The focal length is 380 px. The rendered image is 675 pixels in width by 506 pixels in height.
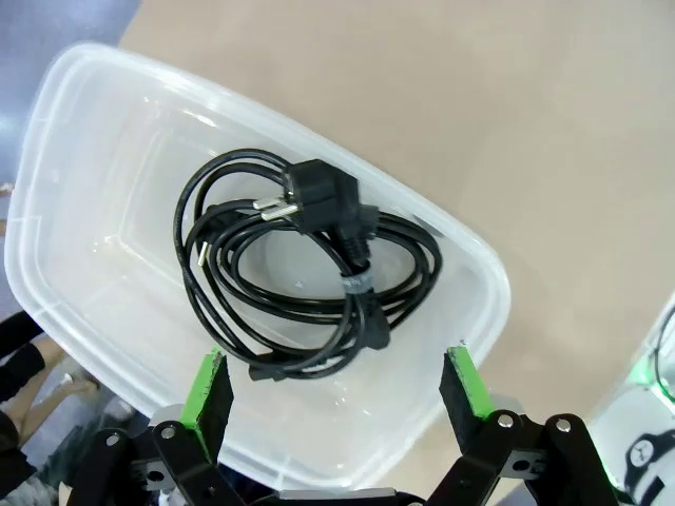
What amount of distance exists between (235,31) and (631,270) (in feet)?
1.339

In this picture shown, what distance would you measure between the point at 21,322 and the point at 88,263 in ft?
4.011

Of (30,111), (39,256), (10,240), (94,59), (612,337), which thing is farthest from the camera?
(30,111)

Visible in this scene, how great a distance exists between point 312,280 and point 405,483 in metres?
0.247

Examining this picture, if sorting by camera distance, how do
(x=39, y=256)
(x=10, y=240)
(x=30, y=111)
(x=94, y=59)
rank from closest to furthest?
(x=94, y=59), (x=10, y=240), (x=39, y=256), (x=30, y=111)

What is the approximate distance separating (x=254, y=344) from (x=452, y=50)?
298 mm

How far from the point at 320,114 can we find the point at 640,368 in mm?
576

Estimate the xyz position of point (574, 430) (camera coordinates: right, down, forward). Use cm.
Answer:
(6.6, 4.7, 8.4)

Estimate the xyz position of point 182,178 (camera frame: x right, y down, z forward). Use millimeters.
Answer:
(-131, -70, 306)

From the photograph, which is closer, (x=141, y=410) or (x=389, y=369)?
(x=141, y=410)

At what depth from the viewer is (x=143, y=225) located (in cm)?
31.9

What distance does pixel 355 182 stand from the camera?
0.199 m

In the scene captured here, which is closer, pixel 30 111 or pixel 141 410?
pixel 141 410

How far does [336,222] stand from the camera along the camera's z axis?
204 mm

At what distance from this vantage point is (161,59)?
0.947ft

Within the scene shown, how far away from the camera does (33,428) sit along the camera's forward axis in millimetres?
1156

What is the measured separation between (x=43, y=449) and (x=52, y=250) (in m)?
2.239

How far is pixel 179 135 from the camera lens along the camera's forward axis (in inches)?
11.69

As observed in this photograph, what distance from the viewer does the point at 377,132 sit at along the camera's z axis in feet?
0.928

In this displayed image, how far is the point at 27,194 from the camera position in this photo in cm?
22.0

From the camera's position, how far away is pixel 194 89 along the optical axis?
190 millimetres

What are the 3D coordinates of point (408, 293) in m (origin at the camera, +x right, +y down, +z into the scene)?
(0.054, 0.024, 0.279)

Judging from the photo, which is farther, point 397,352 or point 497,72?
point 397,352
